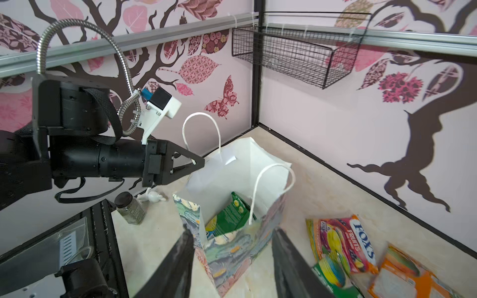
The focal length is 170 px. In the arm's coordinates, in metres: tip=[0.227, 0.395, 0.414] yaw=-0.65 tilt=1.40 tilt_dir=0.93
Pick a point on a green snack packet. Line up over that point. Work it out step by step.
Green snack packet: pixel (228, 216)
Going straight down, the gripper lands: below the image
Error right in the image ≈ -0.019 m
Error up in the image ≈ 0.195 m
Image right, in the arm's axes = (cos(yaw), sin(yaw)) = (cos(-0.65), sin(-0.65)) = (0.796, -0.605)
Image up, in the arm's axes = (-sin(yaw), cos(yaw)) = (0.605, 0.796)
Move = error right × image right + error up × image up = -0.019 × (0.796, -0.605) + 0.195 × (0.605, 0.796) = (0.103, 0.167) m
Target = tip + move = (0.227, 0.395) + (0.103, 0.167) = (0.330, 0.562) m
Distance to move = √(0.103² + 0.167²) = 0.196 m
Lined up before the move (within 0.02 m)? 0.196 ≥ 0.02, so no
